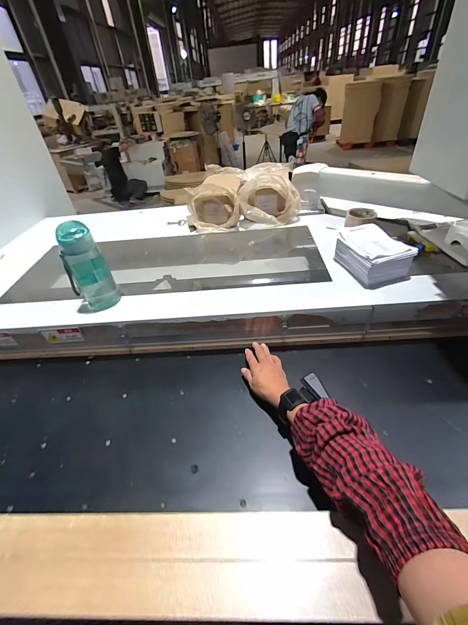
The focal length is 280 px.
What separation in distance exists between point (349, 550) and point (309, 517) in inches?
2.21

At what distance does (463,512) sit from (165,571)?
39.4 centimetres

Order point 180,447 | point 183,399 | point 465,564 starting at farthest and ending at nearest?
point 183,399 > point 180,447 > point 465,564

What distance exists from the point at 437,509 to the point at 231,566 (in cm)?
25.3

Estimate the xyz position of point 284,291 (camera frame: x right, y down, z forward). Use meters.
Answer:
(0.144, -0.060, 0.793)

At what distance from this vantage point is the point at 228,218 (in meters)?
0.94

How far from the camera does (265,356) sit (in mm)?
617

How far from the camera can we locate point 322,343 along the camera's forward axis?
0.67 meters

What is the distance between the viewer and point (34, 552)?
0.37 metres

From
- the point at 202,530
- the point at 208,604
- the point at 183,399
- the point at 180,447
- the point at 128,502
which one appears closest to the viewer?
the point at 208,604

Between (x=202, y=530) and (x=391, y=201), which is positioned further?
(x=391, y=201)

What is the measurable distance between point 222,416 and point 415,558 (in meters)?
0.35

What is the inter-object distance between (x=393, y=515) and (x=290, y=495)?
18.4cm

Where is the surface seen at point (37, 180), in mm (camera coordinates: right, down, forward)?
(-821, -551, 1166)

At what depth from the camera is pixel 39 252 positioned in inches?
38.05

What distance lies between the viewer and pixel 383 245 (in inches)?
25.66

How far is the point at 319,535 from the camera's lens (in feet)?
1.20

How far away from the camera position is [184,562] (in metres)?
0.36

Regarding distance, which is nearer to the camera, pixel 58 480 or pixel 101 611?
pixel 101 611

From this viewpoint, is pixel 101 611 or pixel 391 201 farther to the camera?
pixel 391 201

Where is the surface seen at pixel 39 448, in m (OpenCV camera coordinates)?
(-0.374, 0.262, 0.538)

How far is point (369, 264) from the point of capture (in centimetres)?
61.0

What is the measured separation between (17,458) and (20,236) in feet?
2.95
